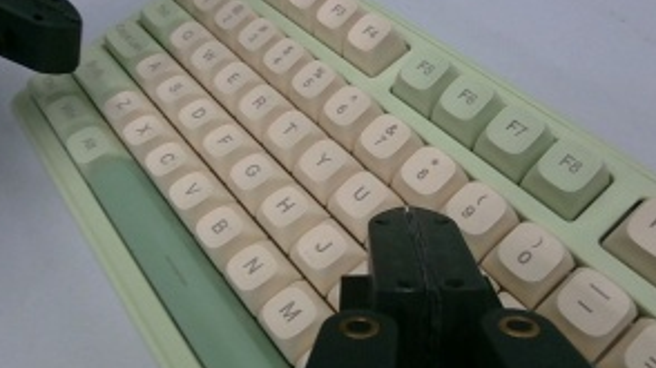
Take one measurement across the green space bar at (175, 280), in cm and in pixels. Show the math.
Real size ~ 1.7 cm
Opposite edges: (158, 294), (206, 258)
Size in the image = sqrt((206 - 158)**2 + (294 - 258)**2) = 60 px
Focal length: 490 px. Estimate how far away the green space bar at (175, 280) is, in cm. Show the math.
Distance from the camera = focal length * real size / size in the image = 490 * 1.7 / 60 = 13.9 cm
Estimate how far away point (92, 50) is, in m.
0.21
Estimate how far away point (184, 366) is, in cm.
13.5
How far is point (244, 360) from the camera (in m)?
0.13
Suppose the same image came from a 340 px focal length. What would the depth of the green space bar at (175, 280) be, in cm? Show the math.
Distance from the camera = focal length * real size / size in the image = 340 * 1.7 / 60 = 9.6 cm
